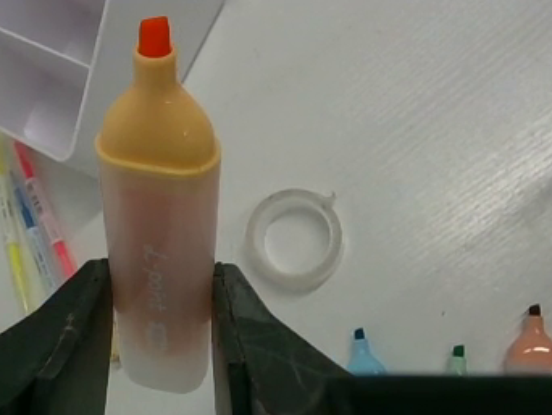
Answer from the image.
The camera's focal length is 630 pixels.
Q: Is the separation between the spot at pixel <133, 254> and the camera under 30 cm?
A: yes
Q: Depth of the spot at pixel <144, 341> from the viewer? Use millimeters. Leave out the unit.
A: 148
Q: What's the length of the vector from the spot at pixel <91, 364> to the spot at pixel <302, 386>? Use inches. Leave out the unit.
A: 1.8
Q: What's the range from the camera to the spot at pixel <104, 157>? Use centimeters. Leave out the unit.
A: 11.2
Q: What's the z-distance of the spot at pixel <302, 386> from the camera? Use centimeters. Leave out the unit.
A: 7.8
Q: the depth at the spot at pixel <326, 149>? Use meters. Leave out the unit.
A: 0.357
